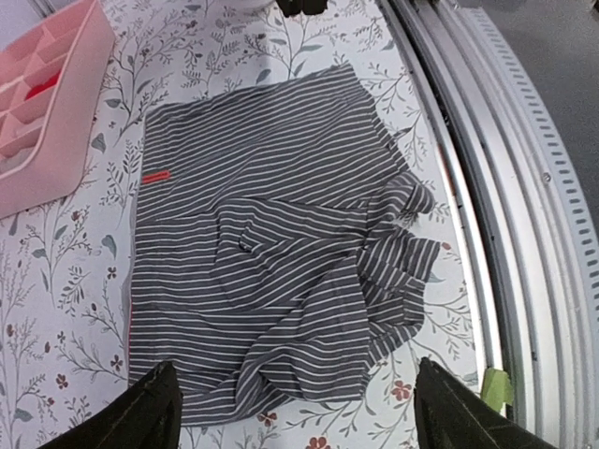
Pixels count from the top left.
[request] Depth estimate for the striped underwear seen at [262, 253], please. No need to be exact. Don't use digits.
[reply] Twenty-five centimetres
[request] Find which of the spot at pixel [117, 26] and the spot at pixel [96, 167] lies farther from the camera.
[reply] The spot at pixel [117, 26]
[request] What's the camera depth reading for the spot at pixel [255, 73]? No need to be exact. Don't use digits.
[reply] Thirty-two centimetres
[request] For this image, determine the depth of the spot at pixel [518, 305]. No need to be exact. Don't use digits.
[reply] Twenty-two centimetres
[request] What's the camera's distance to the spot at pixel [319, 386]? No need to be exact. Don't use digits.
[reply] Twenty-two centimetres
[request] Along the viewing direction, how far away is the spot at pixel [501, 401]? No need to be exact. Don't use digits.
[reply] Twenty centimetres
